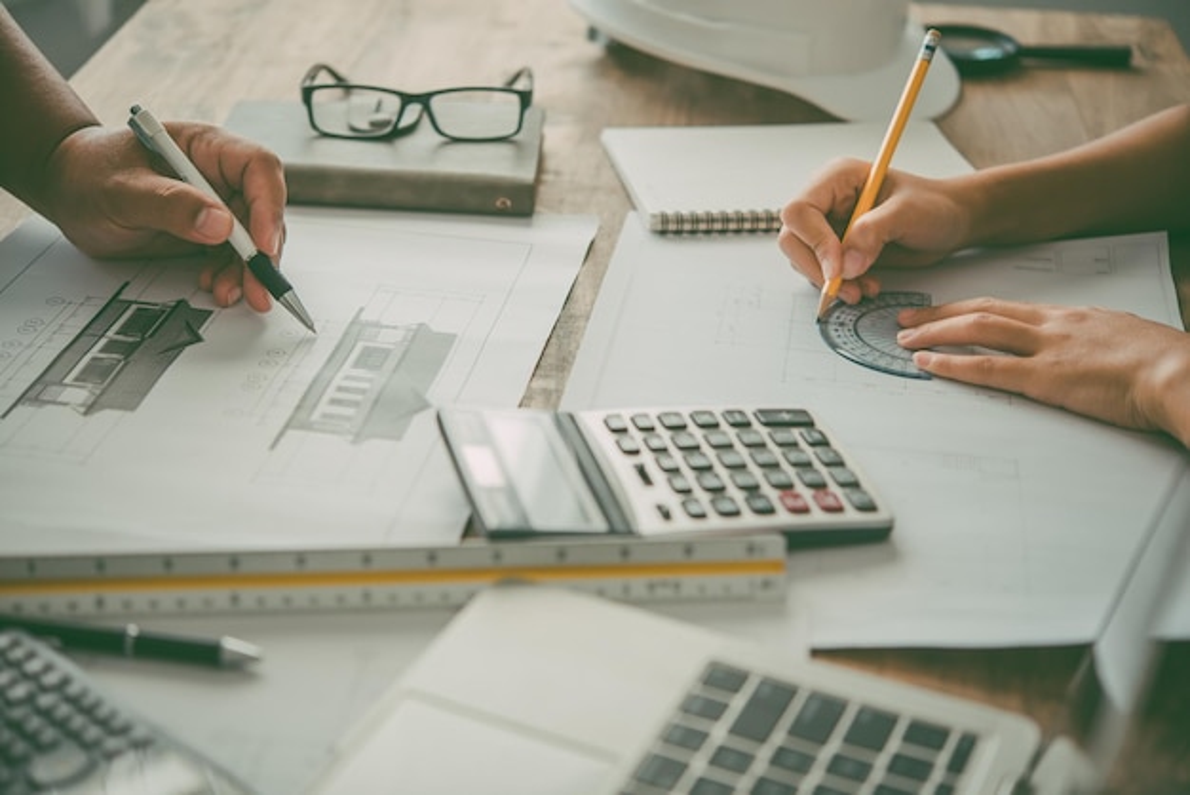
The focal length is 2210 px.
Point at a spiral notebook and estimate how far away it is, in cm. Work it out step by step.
Pixel: (751, 168)
Edge pixels: (622, 179), (953, 149)
Span in the image = sqrt((953 - 622)**2 + (179 - 149)**2) = 332 px
Physical span ~ 19.4 cm
Depth = focal length * physical span / span in the image = 2210 * 19.4 / 332 = 129.1 cm
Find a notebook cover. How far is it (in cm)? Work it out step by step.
Pixel: (398, 166)
Edge pixels: (227, 128), (535, 181)
Span in the image = sqrt((535 - 227)**2 + (181 - 128)**2) = 313 px
Physical span ~ 17.5 cm
Depth = focal length * physical span / span in the image = 2210 * 17.5 / 313 = 123.6 cm
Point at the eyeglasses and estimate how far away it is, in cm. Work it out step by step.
Pixel: (409, 109)
Edge pixels: (303, 101), (525, 111)
Span in the image = sqrt((525 - 303)**2 + (111 - 101)**2) = 222 px
Physical span ~ 13.0 cm
Depth = focal length * physical span / span in the image = 2210 * 13.0 / 222 = 129.4 cm
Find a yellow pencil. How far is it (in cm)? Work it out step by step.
Pixel: (882, 155)
Edge pixels: (818, 314), (936, 33)
Span in the image = sqrt((936 - 818)**2 + (314 - 33)**2) = 305 px
Physical span ~ 16.1 cm
Depth = focal length * physical span / span in the image = 2210 * 16.1 / 305 = 116.7 cm
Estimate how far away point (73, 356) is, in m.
1.082
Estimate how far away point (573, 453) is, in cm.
98.2
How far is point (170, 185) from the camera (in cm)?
112.5
